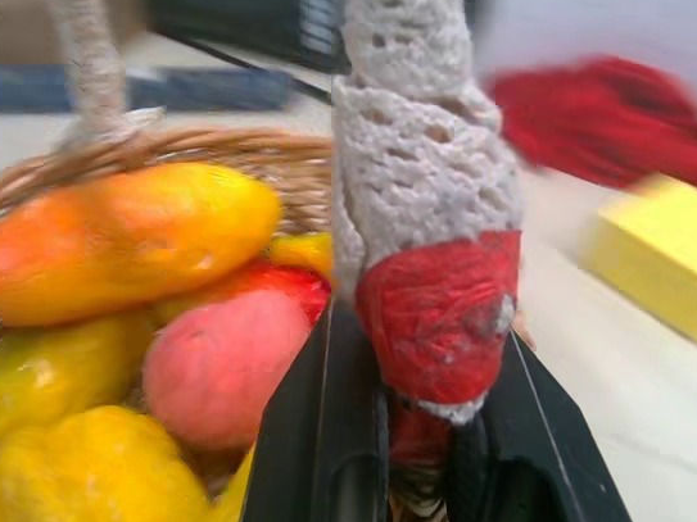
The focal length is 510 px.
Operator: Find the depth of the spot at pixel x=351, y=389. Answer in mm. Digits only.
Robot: 63
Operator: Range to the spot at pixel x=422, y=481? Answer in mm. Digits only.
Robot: 69
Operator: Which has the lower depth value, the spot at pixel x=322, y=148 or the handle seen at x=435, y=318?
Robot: handle seen at x=435, y=318
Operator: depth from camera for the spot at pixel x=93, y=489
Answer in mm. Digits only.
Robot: 130
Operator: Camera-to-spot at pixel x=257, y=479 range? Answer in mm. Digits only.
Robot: 58
